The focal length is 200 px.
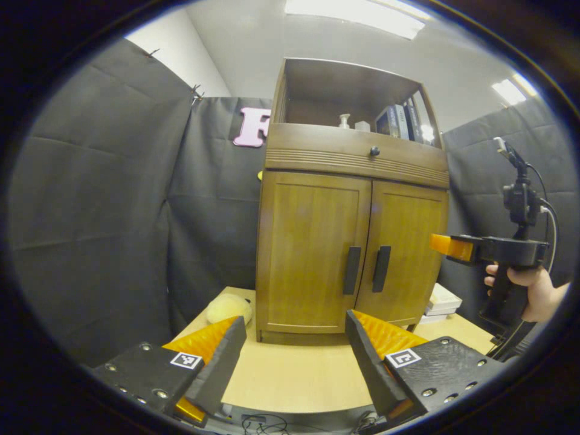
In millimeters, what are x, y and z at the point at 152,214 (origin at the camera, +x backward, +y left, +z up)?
(-812, 707, 17)

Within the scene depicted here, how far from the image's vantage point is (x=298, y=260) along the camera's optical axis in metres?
0.495

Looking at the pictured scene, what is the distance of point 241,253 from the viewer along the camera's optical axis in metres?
1.007

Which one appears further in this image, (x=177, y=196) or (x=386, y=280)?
(x=177, y=196)

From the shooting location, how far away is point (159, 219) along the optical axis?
860 mm

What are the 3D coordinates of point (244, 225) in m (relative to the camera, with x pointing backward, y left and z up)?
(-1.013, 0.241, -0.049)

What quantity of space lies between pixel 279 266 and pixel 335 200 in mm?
246

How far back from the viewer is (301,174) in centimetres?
48.8

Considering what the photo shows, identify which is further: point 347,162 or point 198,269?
point 198,269

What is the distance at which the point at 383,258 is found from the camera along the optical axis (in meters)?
0.452

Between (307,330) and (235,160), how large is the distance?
0.999 meters

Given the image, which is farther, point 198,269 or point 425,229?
point 198,269

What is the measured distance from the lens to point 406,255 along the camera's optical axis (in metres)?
0.469

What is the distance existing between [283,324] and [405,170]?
0.631 meters

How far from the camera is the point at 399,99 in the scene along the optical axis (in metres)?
0.653

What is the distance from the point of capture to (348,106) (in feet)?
2.675

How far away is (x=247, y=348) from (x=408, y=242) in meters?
0.605

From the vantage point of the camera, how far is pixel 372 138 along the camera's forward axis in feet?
1.581

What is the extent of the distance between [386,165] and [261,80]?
2.212 meters

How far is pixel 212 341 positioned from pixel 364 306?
505 millimetres

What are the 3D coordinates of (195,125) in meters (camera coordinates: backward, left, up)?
(-0.976, 0.593, 0.655)
